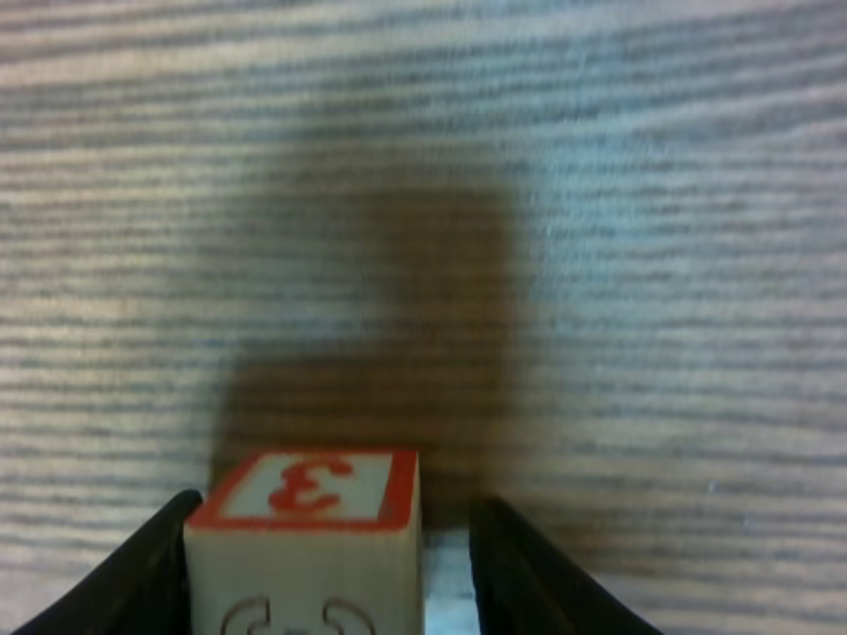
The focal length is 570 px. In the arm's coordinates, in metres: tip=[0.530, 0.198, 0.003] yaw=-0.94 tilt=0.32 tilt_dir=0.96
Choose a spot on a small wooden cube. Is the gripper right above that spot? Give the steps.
Small wooden cube: at (302, 531)
Going straight down, the gripper lands at: (353, 525)
Error right in the picture ≈ -0.004 m
Error up in the picture ≈ 0.012 m
Picture right, in the arm's axes = (cos(yaw), sin(yaw)) = (cos(-0.94), sin(-0.94)) = (0.590, -0.808)
Picture up, in the arm's axes = (-sin(yaw), cos(yaw)) = (0.808, 0.590)
Move = error right · picture right + error up · picture up = -0.004 · (0.590, -0.808) + 0.012 · (0.808, 0.590) = (0.007, 0.010) m
New position = tip + move = (0.530, 0.198) + (0.007, 0.010) = (0.537, 0.208) m
Distance to move = √(0.007² + 0.010²) = 0.012 m
Lined up (within 0.02 m)? 0.012 < 0.02, so yes
